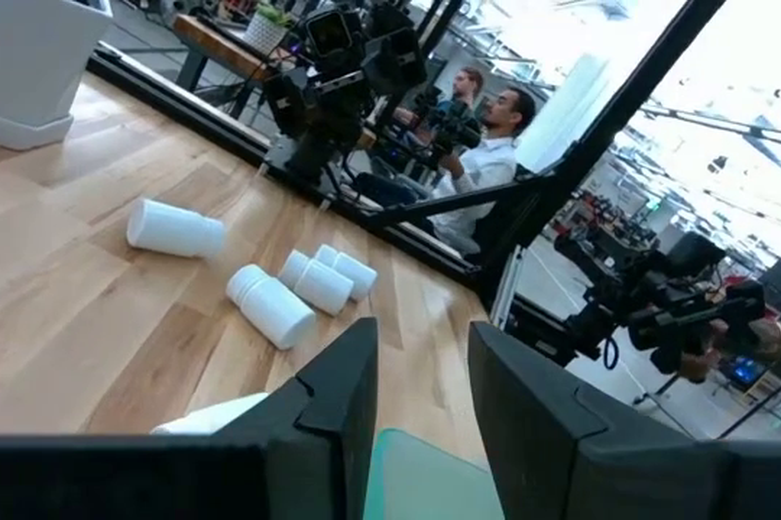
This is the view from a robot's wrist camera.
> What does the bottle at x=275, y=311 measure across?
4.1 cm.
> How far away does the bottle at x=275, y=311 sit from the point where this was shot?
37.8 cm.
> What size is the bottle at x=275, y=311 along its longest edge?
7.9 cm.
